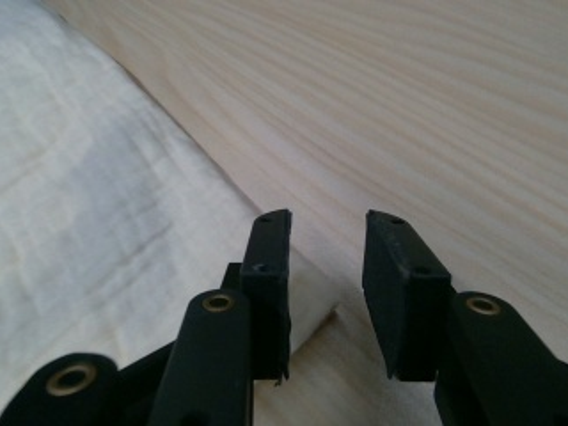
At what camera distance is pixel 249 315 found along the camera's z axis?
6.6 centimetres

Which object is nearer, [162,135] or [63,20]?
[162,135]

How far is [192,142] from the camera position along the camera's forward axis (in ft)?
0.519

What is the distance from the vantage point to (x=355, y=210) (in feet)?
0.448

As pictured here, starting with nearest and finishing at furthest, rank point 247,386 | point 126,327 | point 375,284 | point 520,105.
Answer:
point 247,386 < point 375,284 < point 126,327 < point 520,105

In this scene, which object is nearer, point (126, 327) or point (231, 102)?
point (126, 327)

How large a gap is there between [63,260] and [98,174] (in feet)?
0.120

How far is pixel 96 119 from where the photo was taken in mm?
169

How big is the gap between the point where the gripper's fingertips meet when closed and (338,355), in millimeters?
36

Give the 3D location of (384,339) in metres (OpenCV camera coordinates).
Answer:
(0.021, 0.027, 0.081)

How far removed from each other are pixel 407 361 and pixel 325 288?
5.1cm

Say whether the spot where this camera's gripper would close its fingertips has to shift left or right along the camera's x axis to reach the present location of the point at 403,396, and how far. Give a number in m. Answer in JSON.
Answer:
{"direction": "right", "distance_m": 0.023}

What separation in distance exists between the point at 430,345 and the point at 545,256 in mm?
77

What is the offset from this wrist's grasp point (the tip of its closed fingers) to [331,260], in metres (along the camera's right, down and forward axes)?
(0.005, 0.009, 0.016)

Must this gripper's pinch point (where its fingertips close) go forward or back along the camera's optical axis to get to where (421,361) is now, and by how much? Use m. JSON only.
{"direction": "back", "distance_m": 0.040}

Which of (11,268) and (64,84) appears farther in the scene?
(64,84)

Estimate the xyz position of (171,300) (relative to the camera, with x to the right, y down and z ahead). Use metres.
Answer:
(-0.036, 0.028, 0.125)

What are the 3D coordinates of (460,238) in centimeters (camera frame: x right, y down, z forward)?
(5.9, 0.9, 12.8)

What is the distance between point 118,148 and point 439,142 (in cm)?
12.9

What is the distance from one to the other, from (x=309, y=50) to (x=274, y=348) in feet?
0.489

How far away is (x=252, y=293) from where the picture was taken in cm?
7.2

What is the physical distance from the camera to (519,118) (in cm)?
15.2

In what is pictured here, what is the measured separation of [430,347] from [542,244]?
7.9cm

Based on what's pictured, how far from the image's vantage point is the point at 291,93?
0.168 m

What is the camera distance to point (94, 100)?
175 millimetres

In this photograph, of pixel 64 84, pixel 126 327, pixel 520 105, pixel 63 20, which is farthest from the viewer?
pixel 63 20

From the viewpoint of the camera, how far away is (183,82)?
0.176 metres
